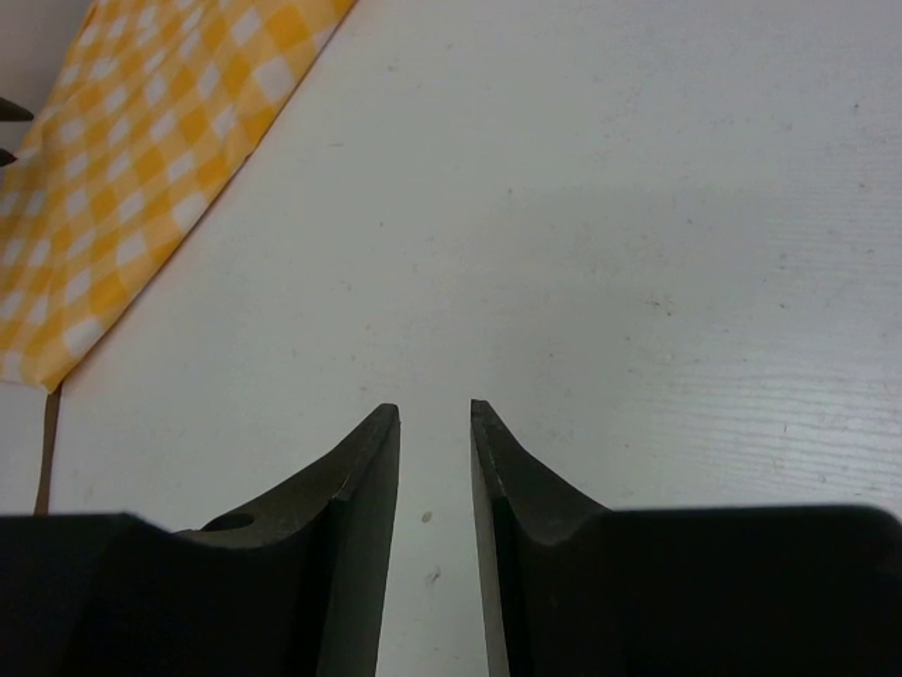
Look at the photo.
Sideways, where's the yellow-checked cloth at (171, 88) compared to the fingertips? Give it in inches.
8.9 in left
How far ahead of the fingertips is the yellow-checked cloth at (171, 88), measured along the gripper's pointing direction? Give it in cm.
Approx. 37.4 cm
